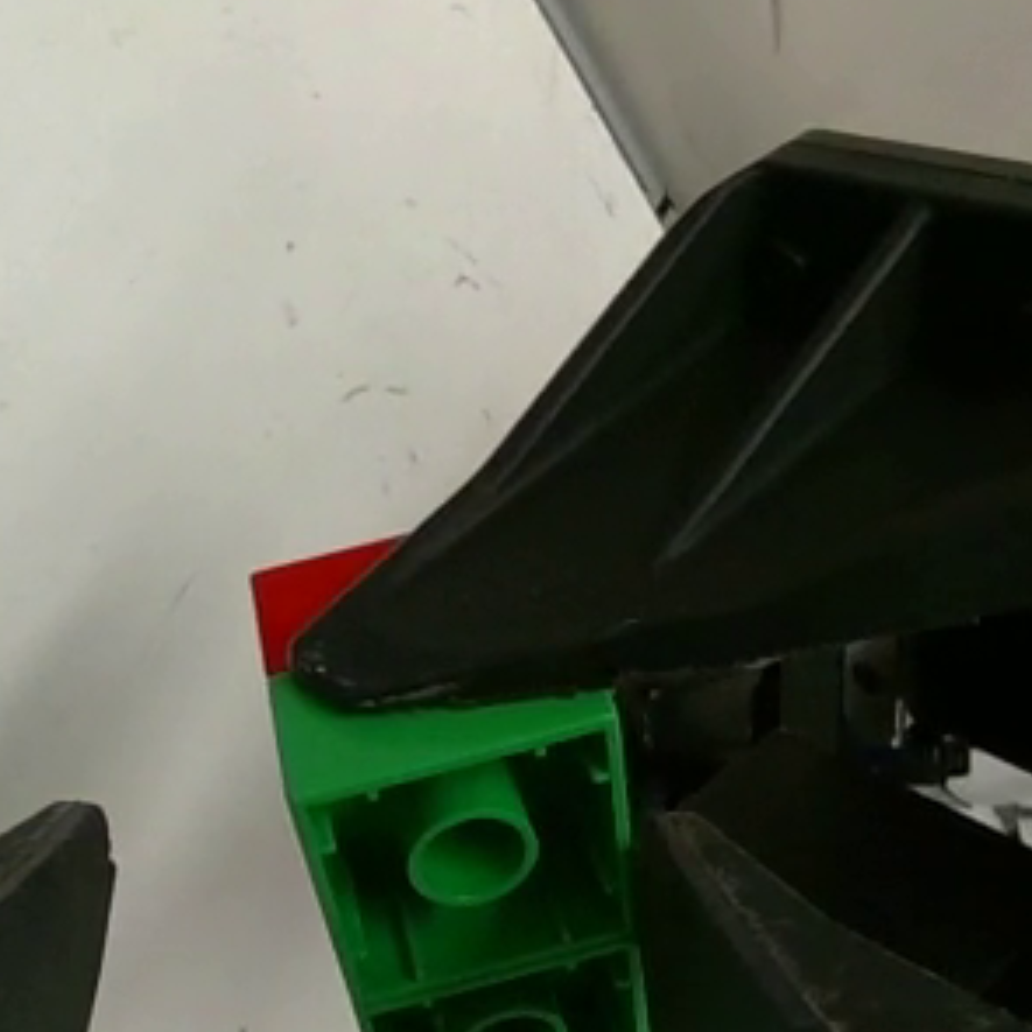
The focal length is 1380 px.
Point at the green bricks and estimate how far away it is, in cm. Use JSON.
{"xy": [481, 925], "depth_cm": 14.8}
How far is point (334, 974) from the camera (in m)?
0.48
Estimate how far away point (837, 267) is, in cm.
15.0
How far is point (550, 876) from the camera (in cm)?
14.9
